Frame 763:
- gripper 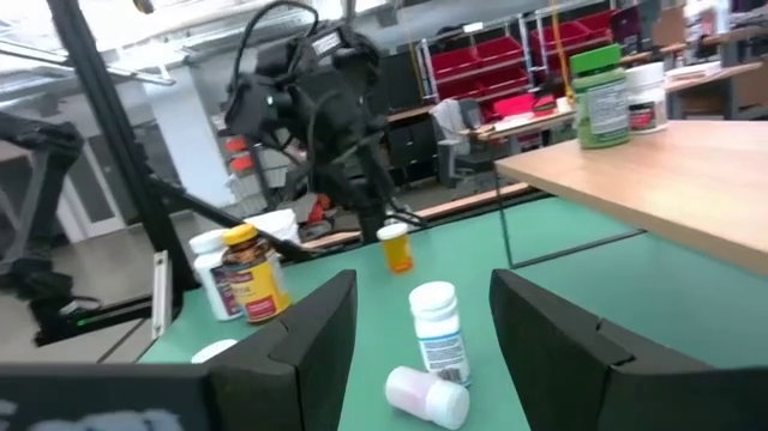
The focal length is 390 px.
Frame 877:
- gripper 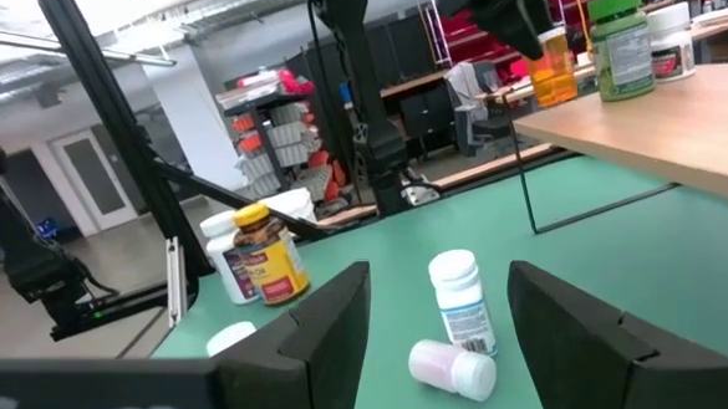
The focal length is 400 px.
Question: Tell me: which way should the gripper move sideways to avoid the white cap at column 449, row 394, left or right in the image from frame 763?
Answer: Left.

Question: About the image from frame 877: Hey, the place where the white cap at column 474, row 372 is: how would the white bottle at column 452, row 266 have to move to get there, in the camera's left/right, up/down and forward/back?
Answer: 0.5 in right, 2.8 in down, 1.3 in back.

